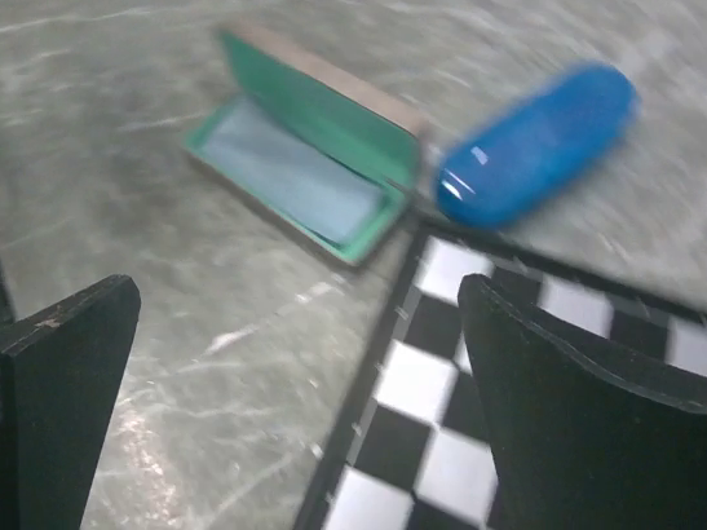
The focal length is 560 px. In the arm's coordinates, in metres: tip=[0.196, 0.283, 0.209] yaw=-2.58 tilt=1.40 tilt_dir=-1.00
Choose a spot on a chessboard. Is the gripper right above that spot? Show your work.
Chessboard: at (406, 471)
Spot straight below the gripper: (330, 427)
Gap right in the picture ≈ 0.040 m
Gap up in the picture ≈ -0.026 m
Picture right, in the arm's axes = (cos(yaw), sin(yaw)) = (cos(-2.58), sin(-2.58)) = (-0.846, -0.533)
Picture up, in the arm's axes = (-sin(yaw), cos(yaw)) = (0.533, -0.846)
Move = gap right × picture right + gap up × picture up = 0.040 × (-0.846, -0.533) + (-0.026) × (0.533, -0.846) = (-0.048, 0.001) m
Goal = tip + move = (0.196, 0.283) + (-0.048, 0.001) = (0.148, 0.284) m
Length of the move = √((-0.048)² + 0.001²) = 0.048 m
Lined up (within 0.02 m)? 0.048 ≥ 0.02, so no
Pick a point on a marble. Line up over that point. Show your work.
Marble: at (451, 0)
Spot straight below the gripper: (330, 427)
Gap right in the picture ≈ 0.110 m
Gap up in the picture ≈ 0.346 m
Picture right, in the arm's axes = (cos(yaw), sin(yaw)) = (cos(-2.58), sin(-2.58)) = (-0.846, -0.533)
Picture up, in the arm's axes = (-sin(yaw), cos(yaw)) = (0.533, -0.846)
Move = gap right × picture right + gap up × picture up = 0.110 × (-0.846, -0.533) + 0.346 × (0.533, -0.846) = (0.091, -0.351) m
Goal = tip + move = (0.196, 0.283) + (0.091, -0.351) = (0.287, -0.068) m
Length of the move = √(0.091² + (-0.351)²) = 0.363 m
Lined up already (within 0.02 m)? 0.363 ≥ 0.02, so no
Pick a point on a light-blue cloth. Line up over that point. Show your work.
Light-blue cloth: at (306, 186)
Spot straight below the gripper: (330, 427)
Gap right in the picture ≈ -0.014 m
Gap up in the picture ≈ 0.159 m
Picture right, in the arm's axes = (cos(yaw), sin(yaw)) = (cos(-2.58), sin(-2.58)) = (-0.846, -0.533)
Picture up, in the arm's axes = (-sin(yaw), cos(yaw)) = (0.533, -0.846)
Move = gap right × picture right + gap up × picture up = -0.014 × (-0.846, -0.533) + 0.159 × (0.533, -0.846) = (0.097, -0.127) m
Goal = tip + move = (0.196, 0.283) + (0.097, -0.127) = (0.293, 0.156) m
Length of the move = √(0.097² + (-0.127)²) = 0.160 m
Lined up already (within 0.02 m)? 0.160 ≥ 0.02, so no
